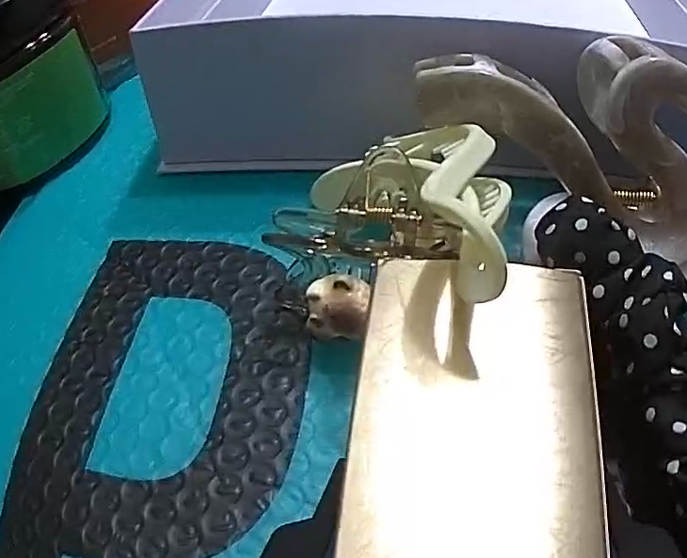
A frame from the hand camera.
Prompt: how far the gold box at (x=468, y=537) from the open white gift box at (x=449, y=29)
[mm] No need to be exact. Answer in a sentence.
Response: The real-world distance between the gold box at (x=468, y=537) and the open white gift box at (x=449, y=29) is approximately 136 millimeters.

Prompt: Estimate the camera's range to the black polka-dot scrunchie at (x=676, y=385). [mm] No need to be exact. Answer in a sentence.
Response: The black polka-dot scrunchie at (x=676, y=385) lies at roughly 107 millimeters from the camera.

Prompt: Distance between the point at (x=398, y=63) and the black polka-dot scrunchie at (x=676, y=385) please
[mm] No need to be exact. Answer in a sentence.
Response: The distance from the point at (x=398, y=63) to the black polka-dot scrunchie at (x=676, y=385) is 120 millimeters.

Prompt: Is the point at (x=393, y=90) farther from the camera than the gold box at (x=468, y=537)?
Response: yep

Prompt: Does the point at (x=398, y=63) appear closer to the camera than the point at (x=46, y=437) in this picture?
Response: nope

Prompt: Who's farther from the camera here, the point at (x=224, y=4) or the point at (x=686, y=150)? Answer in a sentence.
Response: Of the pair the point at (x=224, y=4) and the point at (x=686, y=150), the one farther out is the point at (x=224, y=4).

